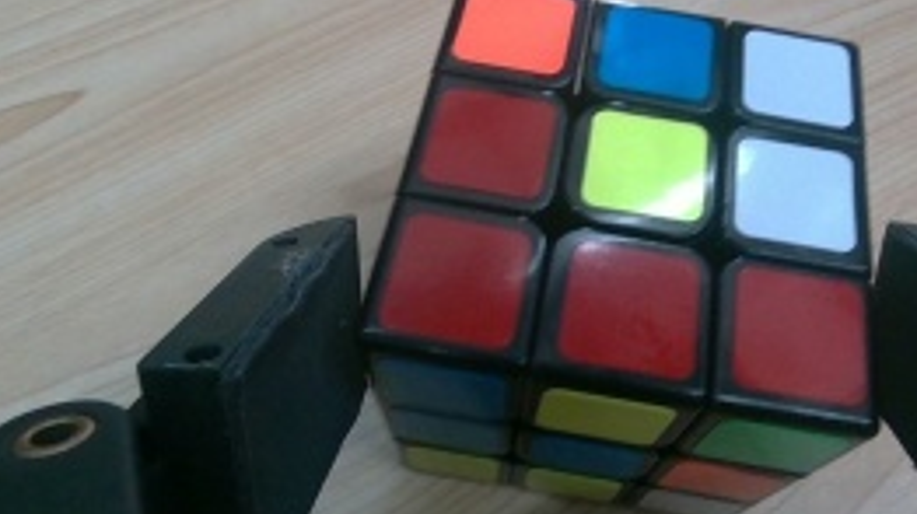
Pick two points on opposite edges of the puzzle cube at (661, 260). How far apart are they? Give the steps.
Physical span ≈ 5.1 cm
Endpoints: (392, 215), (865, 294)
Span in the image = √((865 − 392)² + (294 − 215)²) = 480 px
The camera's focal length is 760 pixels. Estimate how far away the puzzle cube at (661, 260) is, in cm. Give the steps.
Distance from the camera = focal length × physical span / span in the image = 760 × 5.1 / 480 = 8.1 cm
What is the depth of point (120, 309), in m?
0.14
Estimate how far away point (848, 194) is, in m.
0.09
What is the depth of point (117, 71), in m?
0.16
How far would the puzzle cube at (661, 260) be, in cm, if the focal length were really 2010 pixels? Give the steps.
Distance from the camera = focal length × physical span / span in the image = 2010 × 5.1 / 480 = 21.4 cm
